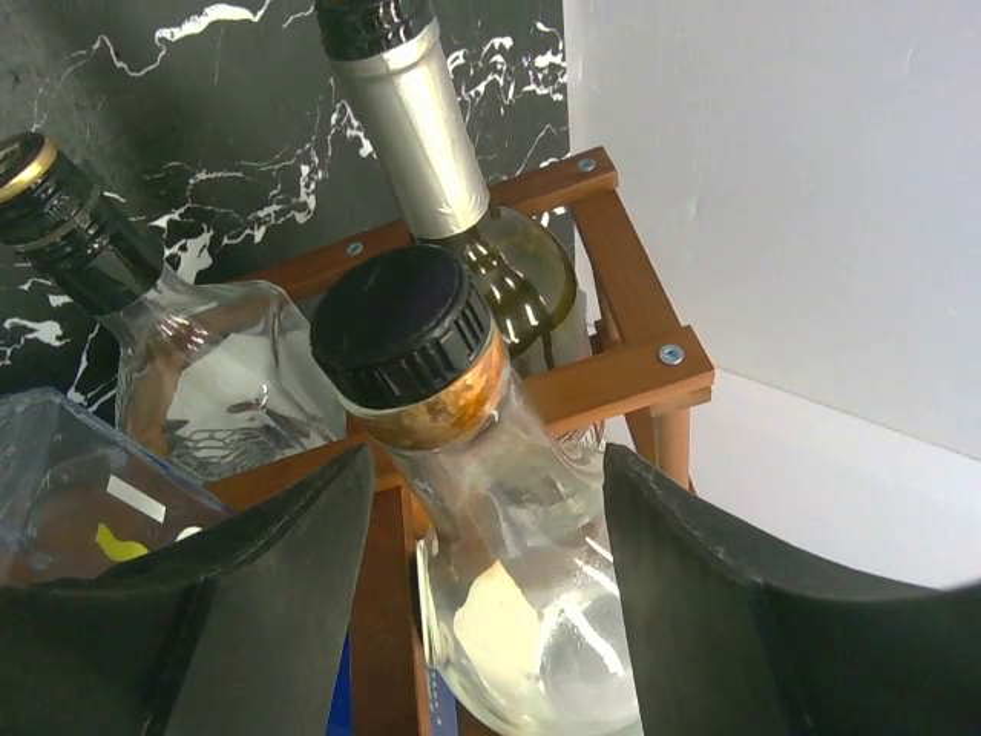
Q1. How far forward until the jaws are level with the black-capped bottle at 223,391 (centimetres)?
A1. 5.1 cm

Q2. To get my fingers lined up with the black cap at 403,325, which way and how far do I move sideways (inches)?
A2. left 0.4 in

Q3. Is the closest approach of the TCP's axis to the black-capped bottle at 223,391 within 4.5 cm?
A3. no

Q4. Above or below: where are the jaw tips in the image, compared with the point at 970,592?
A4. above

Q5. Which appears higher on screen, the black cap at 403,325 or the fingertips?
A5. the black cap at 403,325

